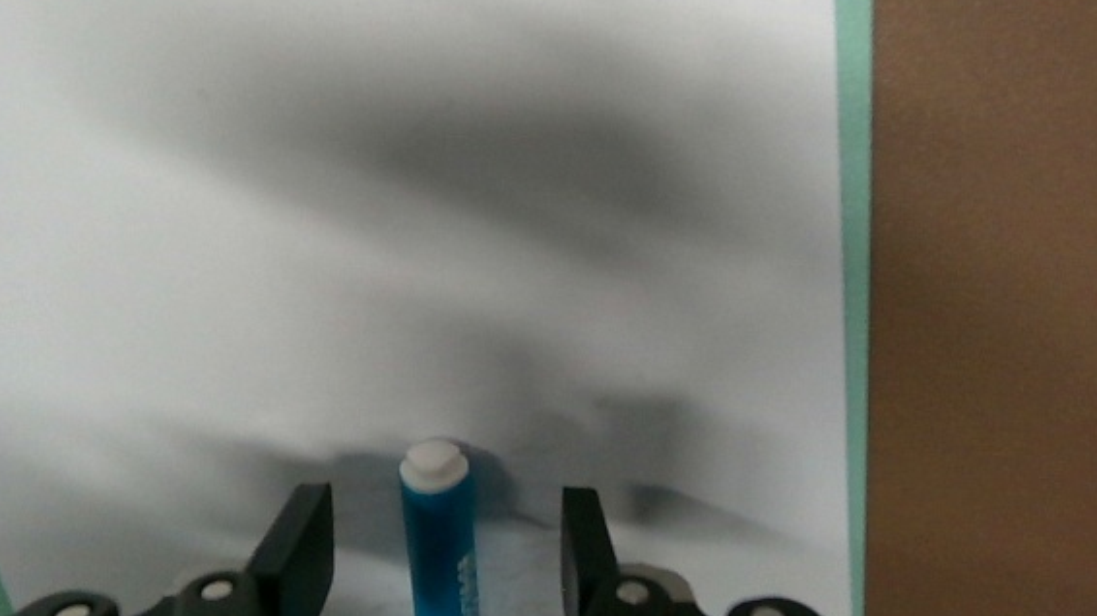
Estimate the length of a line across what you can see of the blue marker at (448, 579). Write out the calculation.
Physical span ~ 1.4 cm
Edges: (411, 583), (475, 577)
Apparent span = sqrt((475 - 411)**2 + (583 - 577)**2) = 64 px
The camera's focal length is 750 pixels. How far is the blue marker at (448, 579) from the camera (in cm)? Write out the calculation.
Distance from the camera = focal length * physical span / apparent span = 750 * 1.4 / 64 = 16.4 cm
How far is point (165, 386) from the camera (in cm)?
17.2
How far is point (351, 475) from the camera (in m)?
0.17
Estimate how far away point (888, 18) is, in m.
0.14
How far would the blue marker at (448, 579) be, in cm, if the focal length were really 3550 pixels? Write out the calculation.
Distance from the camera = focal length * physical span / apparent span = 3550 * 1.4 / 64 = 77.7 cm
